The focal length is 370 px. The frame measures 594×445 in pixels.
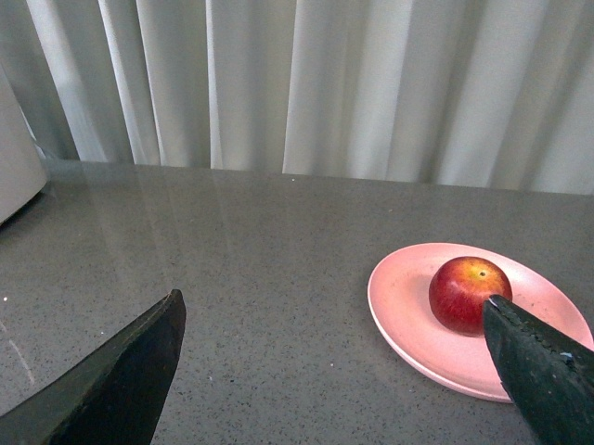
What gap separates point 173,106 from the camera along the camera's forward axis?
701mm

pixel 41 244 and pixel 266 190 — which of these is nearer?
pixel 41 244

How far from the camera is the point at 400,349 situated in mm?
347

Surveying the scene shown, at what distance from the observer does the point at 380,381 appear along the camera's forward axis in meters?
0.349

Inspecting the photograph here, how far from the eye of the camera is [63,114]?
30.85 inches

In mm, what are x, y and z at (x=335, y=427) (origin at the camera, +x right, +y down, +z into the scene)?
(33, 169, 311)

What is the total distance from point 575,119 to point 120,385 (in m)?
0.791

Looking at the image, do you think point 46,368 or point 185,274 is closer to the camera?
point 46,368

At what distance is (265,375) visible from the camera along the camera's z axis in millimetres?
356

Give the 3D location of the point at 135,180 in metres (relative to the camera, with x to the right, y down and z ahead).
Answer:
(-0.325, -0.096, 0.744)

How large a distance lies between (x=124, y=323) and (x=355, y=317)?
0.853 feet

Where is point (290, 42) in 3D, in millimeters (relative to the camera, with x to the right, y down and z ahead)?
(-11, -321, 635)

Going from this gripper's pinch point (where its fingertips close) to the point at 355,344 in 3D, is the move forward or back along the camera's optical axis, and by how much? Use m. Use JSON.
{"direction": "forward", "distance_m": 0.286}

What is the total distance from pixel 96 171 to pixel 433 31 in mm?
700

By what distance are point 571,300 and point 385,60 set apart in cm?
44.8

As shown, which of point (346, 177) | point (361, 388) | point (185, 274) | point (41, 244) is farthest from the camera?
point (346, 177)

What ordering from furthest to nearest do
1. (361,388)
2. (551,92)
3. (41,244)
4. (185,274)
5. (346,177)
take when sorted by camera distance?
(346,177) → (551,92) → (41,244) → (185,274) → (361,388)

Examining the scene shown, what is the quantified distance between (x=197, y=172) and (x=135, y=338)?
733 millimetres

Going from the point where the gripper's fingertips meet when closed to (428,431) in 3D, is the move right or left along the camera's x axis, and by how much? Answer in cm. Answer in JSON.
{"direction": "right", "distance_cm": 10.2}

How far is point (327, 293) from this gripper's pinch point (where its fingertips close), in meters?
0.358

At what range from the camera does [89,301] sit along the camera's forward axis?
1.453ft

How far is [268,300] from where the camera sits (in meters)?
0.445

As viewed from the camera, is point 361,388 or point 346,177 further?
point 346,177

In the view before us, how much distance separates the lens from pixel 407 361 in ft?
1.125

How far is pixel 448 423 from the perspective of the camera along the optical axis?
1.030 feet

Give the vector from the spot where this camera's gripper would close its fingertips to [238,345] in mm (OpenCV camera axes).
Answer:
(-70, 101, 285)

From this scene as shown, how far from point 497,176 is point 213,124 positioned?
0.556 m
